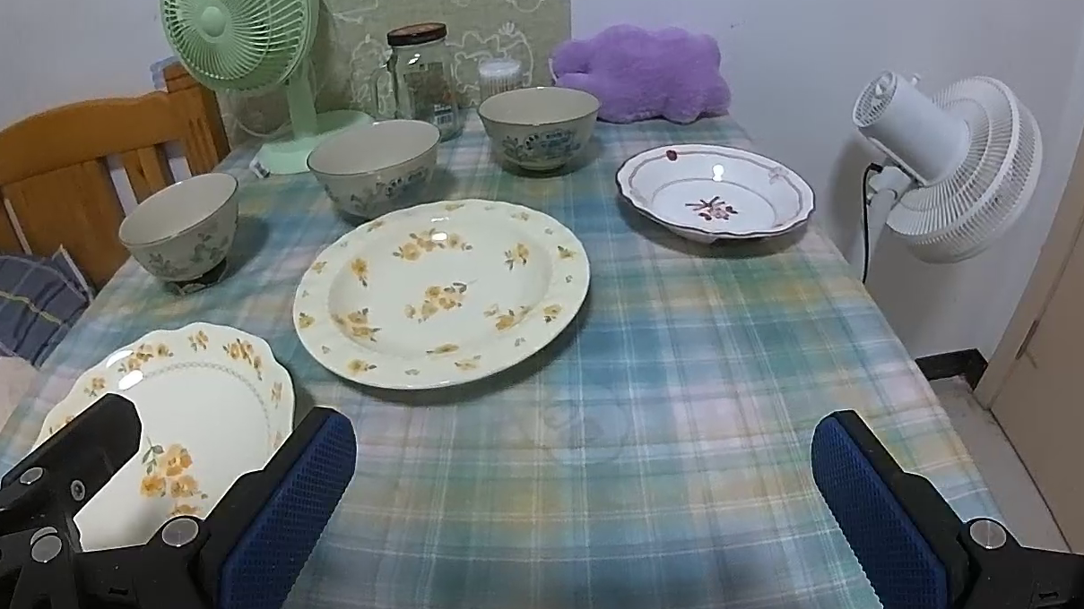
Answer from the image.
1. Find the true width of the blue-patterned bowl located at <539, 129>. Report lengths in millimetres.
104 mm
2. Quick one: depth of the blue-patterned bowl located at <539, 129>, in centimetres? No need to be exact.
50 cm
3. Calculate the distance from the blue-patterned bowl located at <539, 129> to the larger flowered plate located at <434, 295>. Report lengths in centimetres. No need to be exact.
19 cm
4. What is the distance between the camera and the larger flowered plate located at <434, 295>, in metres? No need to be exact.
0.39 m
